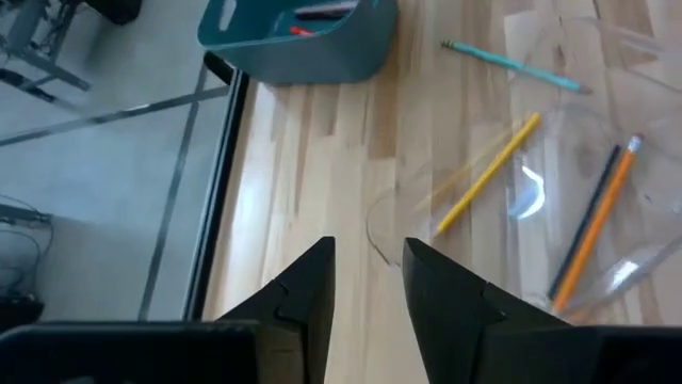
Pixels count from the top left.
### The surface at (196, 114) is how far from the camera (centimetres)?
221.8 centimetres

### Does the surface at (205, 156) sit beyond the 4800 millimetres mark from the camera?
no

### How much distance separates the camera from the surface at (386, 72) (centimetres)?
48.4 centimetres

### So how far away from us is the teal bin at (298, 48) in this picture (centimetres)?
43.2 centimetres

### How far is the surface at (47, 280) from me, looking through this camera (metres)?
2.342 metres

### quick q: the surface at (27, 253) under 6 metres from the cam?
yes

